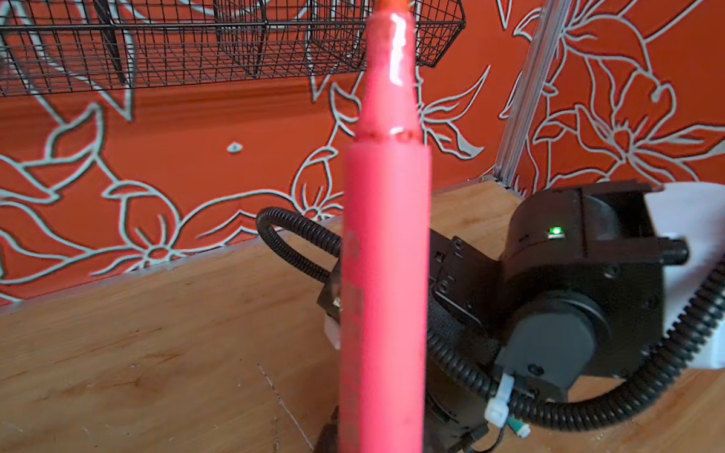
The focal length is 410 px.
Report the point-to-point distance between the surface at (385, 371) and the surface at (493, 211).
Around 729 mm.

What is the range offset of the surface at (52, 239) behind the surface at (383, 375)?
Something like 434 mm.

Find the real distance, not the image one, between the surface at (31, 395) and the surface at (234, 421).
About 199 mm, straight-line.

I need the actual distance from the surface at (383, 375) to the surface at (52, 239), not the on-screen one.
574 mm

Distance of the surface at (31, 395) from the lens?
About 408 mm.

So how far away from us is the surface at (493, 211) in this picture?
751 mm from the camera.

